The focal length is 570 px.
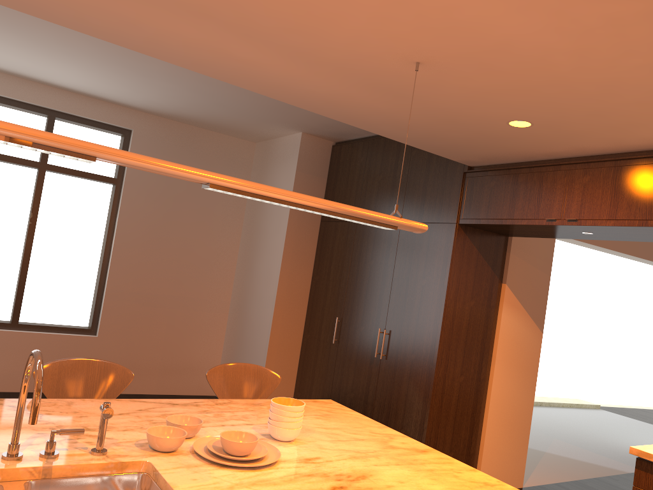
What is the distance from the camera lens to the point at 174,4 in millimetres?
2335

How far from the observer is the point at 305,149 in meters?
5.88

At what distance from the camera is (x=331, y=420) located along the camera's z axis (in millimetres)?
2650

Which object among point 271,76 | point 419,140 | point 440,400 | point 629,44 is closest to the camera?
point 629,44

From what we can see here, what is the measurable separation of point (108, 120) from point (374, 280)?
10.6 feet

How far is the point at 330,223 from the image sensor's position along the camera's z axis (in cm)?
585

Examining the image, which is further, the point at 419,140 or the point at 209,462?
the point at 419,140

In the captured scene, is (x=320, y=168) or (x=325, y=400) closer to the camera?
(x=325, y=400)

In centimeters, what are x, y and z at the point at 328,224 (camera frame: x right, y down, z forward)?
(2, -21, 588)

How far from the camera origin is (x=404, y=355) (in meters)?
4.66

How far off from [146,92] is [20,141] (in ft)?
12.6

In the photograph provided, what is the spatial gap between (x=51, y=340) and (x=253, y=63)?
4097 mm

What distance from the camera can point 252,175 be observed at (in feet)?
21.8

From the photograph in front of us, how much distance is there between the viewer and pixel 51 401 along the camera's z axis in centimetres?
228

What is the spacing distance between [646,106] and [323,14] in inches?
62.6

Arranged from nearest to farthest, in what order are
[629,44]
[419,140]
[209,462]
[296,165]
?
[209,462] < [629,44] < [419,140] < [296,165]

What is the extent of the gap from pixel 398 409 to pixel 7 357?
12.3 feet

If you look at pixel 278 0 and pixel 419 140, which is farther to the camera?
pixel 419 140

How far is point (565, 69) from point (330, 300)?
3639 mm

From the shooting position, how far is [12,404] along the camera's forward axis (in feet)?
7.09

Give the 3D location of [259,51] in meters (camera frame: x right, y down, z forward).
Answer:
(-0.32, -0.93, 2.70)

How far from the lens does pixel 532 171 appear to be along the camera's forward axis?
12.9 feet

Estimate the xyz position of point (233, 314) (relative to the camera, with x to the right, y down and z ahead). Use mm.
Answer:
(-1065, 802, 6494)
